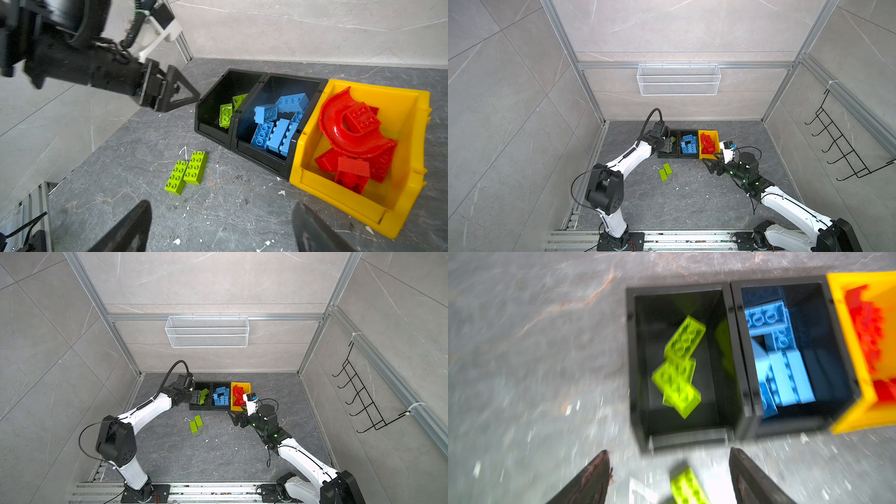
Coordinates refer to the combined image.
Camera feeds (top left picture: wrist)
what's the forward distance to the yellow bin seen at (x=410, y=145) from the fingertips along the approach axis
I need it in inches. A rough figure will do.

It's 4 inches.

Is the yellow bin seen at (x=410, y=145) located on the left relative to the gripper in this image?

No

